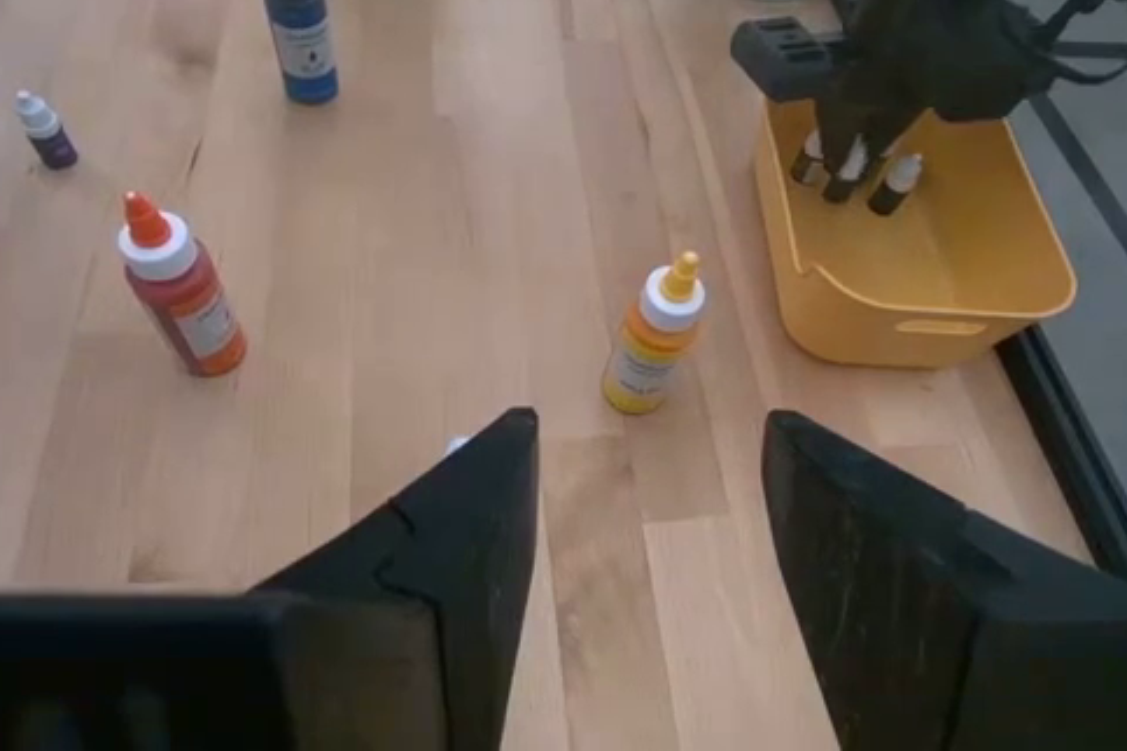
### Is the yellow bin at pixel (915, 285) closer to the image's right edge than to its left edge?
yes

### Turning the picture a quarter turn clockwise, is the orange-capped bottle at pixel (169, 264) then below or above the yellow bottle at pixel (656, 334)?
above

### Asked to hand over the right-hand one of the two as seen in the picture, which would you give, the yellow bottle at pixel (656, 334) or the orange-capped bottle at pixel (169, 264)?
the yellow bottle

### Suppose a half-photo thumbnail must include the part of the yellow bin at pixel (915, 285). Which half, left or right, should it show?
right

